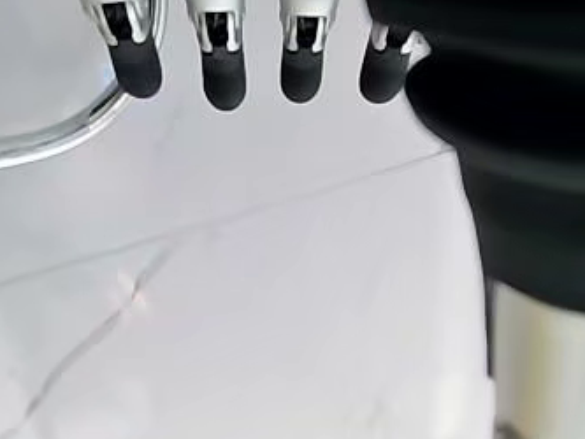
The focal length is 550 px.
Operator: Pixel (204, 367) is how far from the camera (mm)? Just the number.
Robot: 616
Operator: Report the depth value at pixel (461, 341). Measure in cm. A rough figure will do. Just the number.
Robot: 83
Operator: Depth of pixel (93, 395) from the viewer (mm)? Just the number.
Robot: 558
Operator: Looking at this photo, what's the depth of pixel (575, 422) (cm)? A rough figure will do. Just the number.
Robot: 8
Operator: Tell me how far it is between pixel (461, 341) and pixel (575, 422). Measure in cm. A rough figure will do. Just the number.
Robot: 80
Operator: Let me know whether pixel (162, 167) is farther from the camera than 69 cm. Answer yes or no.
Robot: No.
